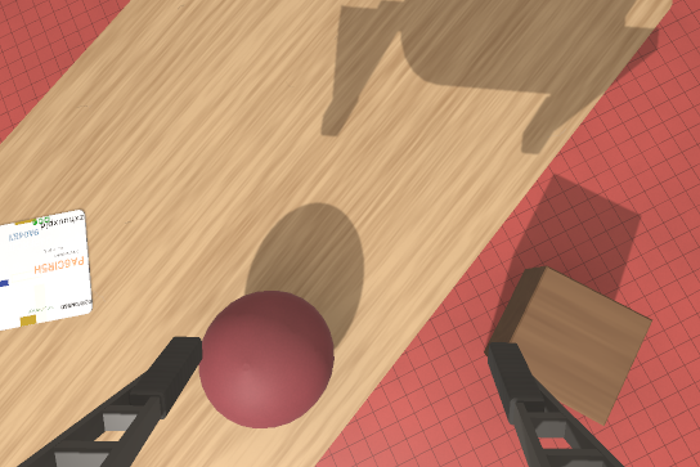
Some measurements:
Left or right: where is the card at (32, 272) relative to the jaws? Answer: Left, that's it.
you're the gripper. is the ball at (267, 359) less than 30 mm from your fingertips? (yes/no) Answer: no
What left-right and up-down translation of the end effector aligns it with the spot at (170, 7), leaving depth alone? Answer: 107 mm left and 119 mm up, roughly.
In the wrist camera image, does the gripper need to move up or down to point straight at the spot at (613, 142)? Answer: I'd say up.
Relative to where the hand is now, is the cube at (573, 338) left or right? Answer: Right, that's it.
